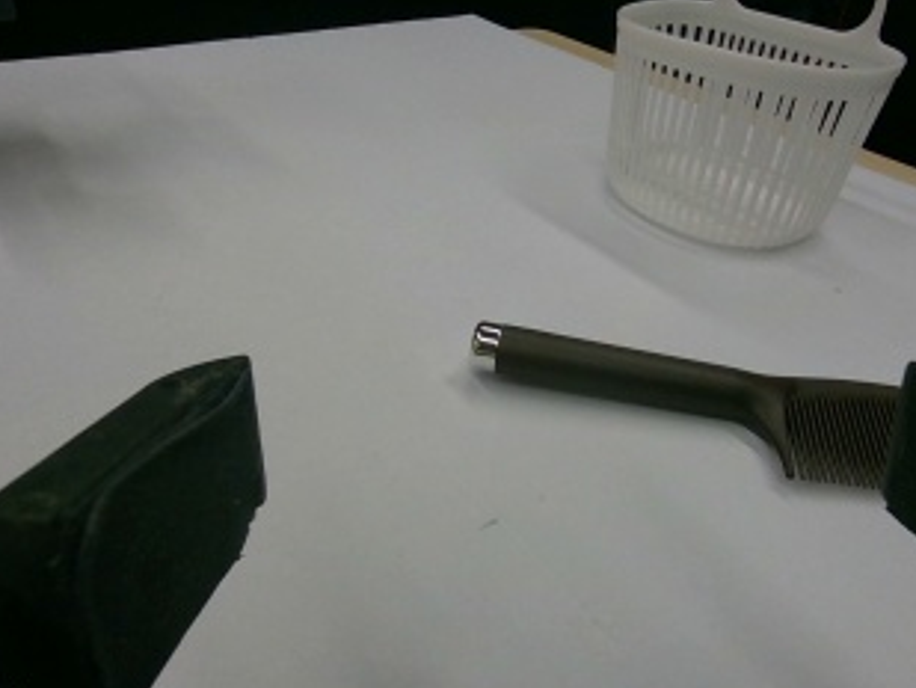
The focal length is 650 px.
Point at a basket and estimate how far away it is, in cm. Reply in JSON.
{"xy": [751, 90], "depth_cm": 28.0}
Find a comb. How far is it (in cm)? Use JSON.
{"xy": [822, 419], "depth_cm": 22.2}
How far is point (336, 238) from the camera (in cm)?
31.9
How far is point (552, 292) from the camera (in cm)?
29.5
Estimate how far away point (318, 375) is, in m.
0.24
